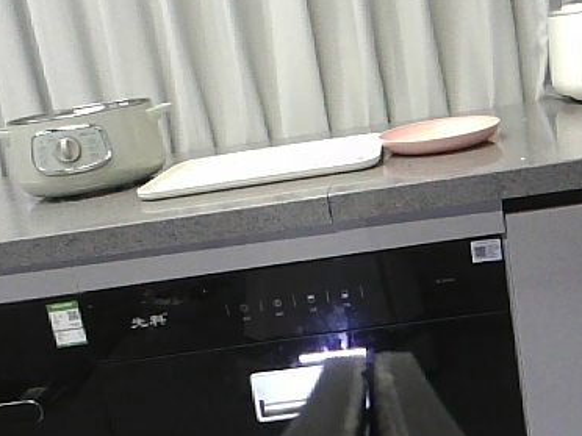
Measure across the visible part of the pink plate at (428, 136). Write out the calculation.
Actual size: about 18.0 cm
Edges: (382, 145), (497, 125)
Apparent size = sqrt((497 - 382)^2 + (145 - 125)^2) = 117 px
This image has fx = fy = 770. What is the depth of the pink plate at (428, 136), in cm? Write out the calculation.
Depth = focal length * actual size / apparent size = 770 * 18.0 / 117 = 118.5 cm
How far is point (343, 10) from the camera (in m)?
1.595
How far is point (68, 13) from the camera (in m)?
1.633
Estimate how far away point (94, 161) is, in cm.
125.1
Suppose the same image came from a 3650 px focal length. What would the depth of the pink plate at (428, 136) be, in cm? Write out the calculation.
Depth = focal length * actual size / apparent size = 3650 * 18.0 / 117 = 561.5 cm
